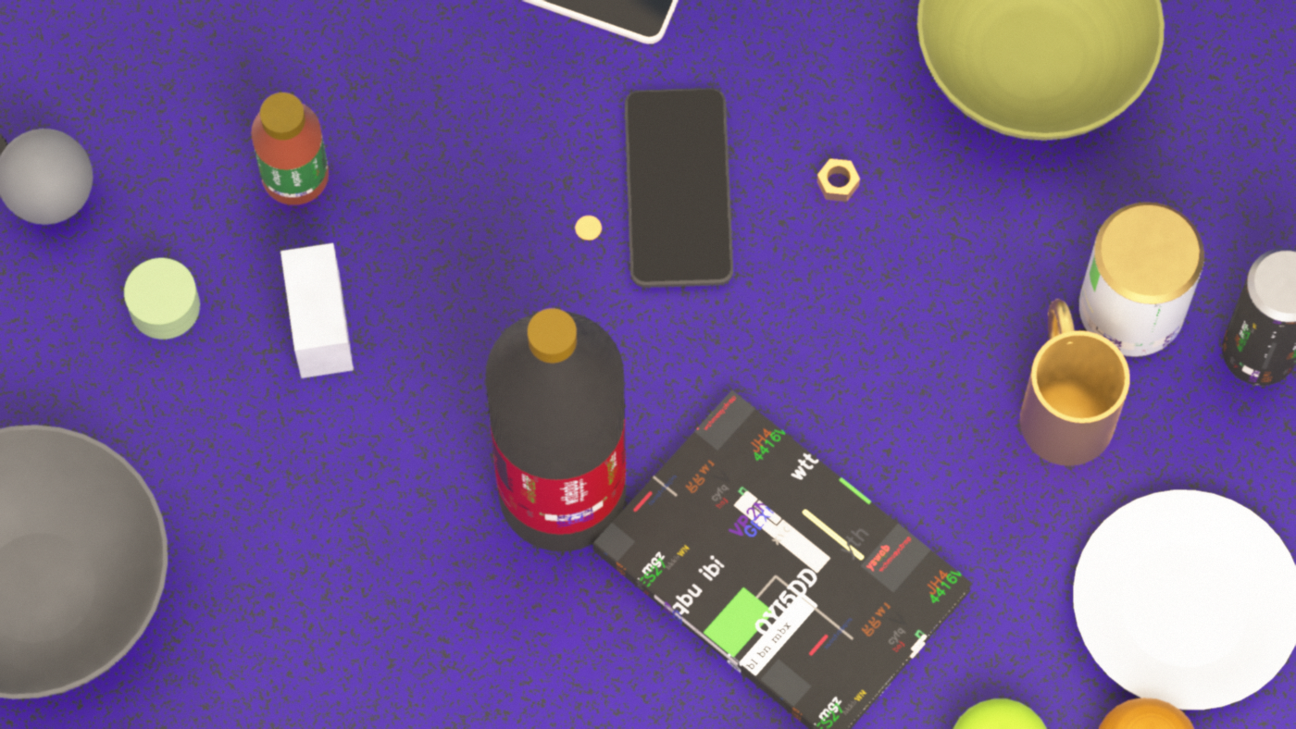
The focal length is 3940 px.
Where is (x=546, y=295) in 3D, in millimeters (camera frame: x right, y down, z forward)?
(-71, -48, 2763)

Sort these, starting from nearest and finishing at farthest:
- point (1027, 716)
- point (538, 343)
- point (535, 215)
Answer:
1. point (538, 343)
2. point (1027, 716)
3. point (535, 215)

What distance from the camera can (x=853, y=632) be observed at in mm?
2660

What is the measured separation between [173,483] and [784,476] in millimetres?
420

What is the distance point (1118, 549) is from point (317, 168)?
0.61m

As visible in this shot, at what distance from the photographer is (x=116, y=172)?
2.80 metres

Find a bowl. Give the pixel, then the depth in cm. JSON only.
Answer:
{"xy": [1041, 60], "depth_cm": 282.2}

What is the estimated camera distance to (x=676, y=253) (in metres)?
2.77

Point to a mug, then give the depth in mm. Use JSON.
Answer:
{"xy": [1073, 393], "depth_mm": 2734}

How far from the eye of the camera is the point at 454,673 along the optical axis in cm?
266.9

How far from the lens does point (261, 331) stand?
9.035 ft

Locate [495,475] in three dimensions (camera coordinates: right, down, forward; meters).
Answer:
(-0.105, 0.076, 2.717)

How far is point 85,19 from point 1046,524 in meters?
0.78

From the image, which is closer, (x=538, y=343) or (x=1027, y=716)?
(x=538, y=343)

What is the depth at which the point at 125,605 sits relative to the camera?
266.8 cm

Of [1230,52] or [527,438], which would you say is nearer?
[527,438]

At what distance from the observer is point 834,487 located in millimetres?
2696

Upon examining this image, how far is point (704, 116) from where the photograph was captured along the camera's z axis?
2802 mm

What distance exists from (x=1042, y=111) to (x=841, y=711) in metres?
0.47
